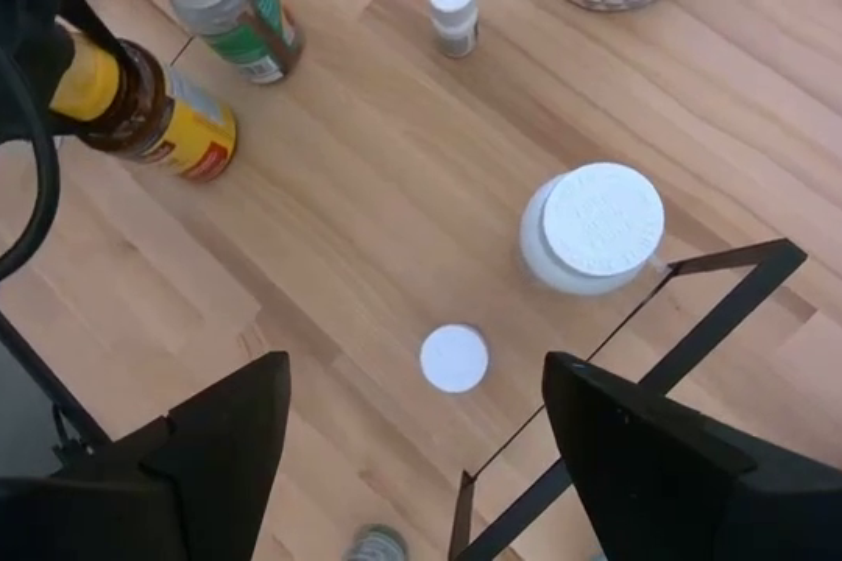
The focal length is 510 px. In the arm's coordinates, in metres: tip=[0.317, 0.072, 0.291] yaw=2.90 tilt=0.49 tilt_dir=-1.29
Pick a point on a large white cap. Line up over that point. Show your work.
Large white cap: pixel (452, 349)
Spot straight below the gripper: (478, 338)
Offset right in the picture ≈ -0.015 m
Offset up in the picture ≈ -0.008 m
Picture right, in the arm's axes = (cos(yaw), sin(yaw)) = (cos(2.90), sin(2.90)) = (-0.971, 0.239)
Picture up, in the arm's axes = (-sin(yaw), cos(yaw)) = (-0.239, -0.971)
Move = offset right × picture right + offset up × picture up = -0.015 × (-0.971, 0.239) + (-0.008) × (-0.239, -0.971) = (0.016, 0.004) m
New position = tip + move = (0.317, 0.072) + (0.016, 0.004) = (0.333, 0.076) m
Length of the move = √(0.016² + 0.004²) = 0.016 m
Lined up before moving (within 0.02 m)? 0.016 < 0.02, so yes
